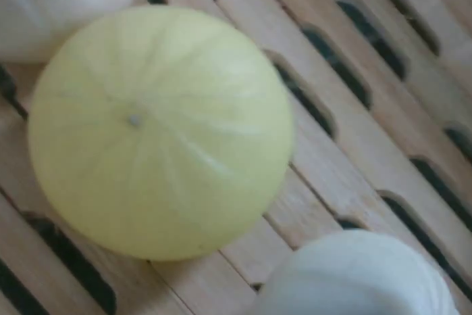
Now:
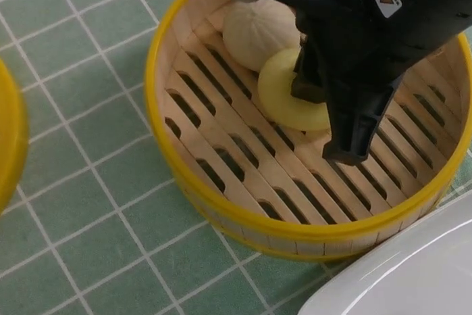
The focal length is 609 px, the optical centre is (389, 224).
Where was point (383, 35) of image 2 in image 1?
moved
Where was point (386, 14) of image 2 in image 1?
moved
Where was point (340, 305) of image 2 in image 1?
out of view
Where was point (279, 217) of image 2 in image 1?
out of view
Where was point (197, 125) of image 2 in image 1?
out of view
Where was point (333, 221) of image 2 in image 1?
out of view
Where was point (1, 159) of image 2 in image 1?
out of view
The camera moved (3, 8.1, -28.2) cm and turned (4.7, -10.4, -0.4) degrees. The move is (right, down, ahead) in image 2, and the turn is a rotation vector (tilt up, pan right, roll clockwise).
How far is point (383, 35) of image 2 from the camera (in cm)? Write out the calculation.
Same point in image 1: it moved, so can't triangulate
Estimated depth ≈ 28.9 cm
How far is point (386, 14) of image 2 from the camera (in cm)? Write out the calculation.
Same point in image 1: it moved, so can't triangulate
Estimated depth ≈ 27.7 cm
